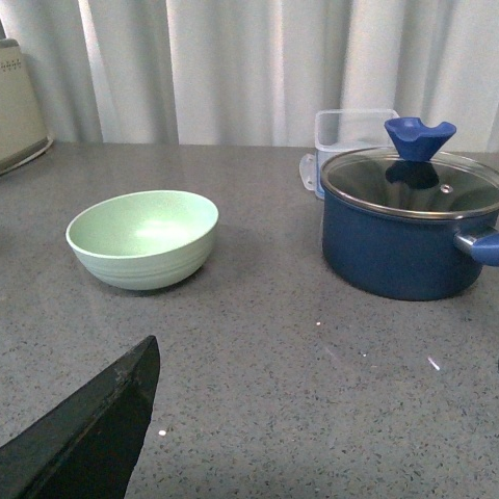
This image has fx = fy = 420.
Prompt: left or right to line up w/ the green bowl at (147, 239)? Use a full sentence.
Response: The lateral correction needed for the green bowl at (147, 239) is to the left.

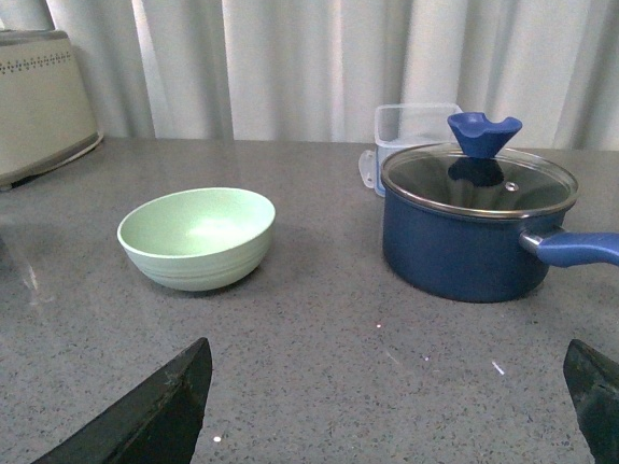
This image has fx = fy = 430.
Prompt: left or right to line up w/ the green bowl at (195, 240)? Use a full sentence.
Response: The lateral correction needed for the green bowl at (195, 240) is to the left.

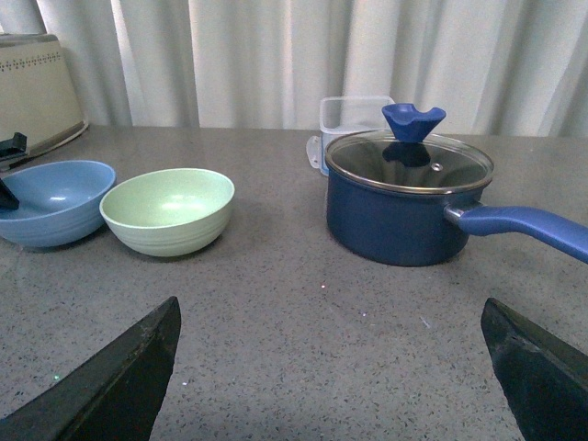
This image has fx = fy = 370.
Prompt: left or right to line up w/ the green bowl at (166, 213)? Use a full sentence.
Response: The lateral correction needed for the green bowl at (166, 213) is to the left.

